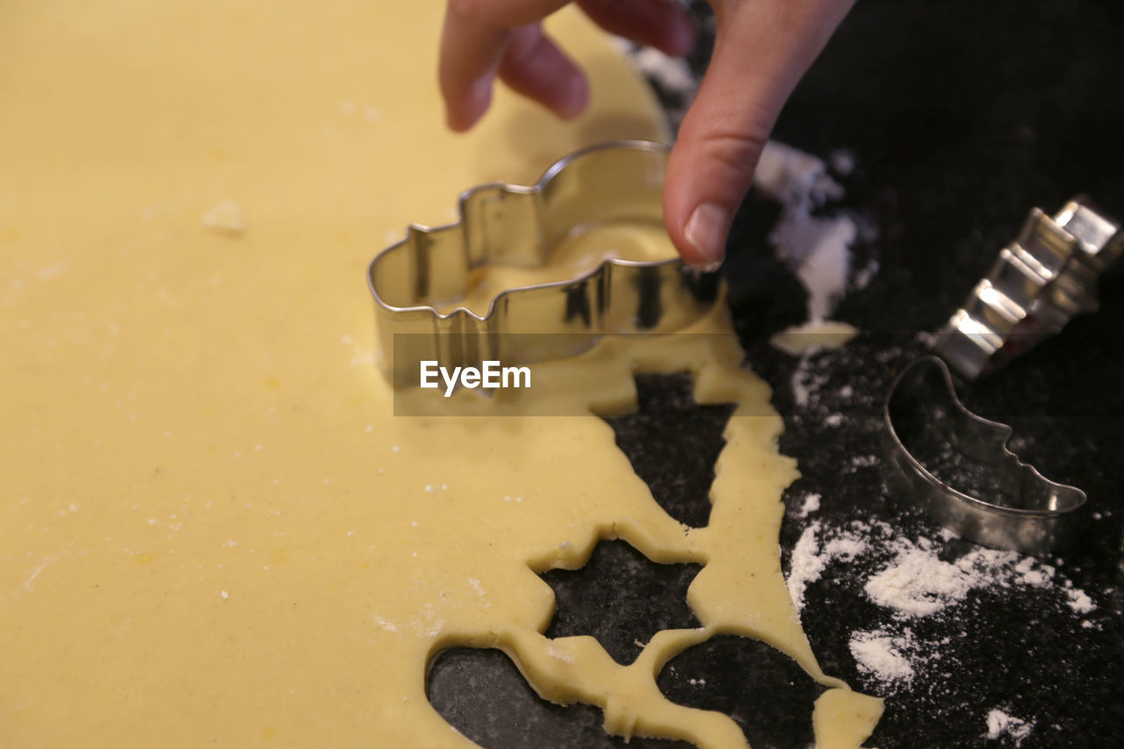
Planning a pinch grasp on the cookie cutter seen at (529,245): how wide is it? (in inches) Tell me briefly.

Probably around 1.5 in.

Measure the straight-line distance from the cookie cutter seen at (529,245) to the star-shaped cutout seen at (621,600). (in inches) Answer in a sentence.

That's roughly 3.6 in.

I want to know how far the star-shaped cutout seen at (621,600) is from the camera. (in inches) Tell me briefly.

Around 11.0 in.

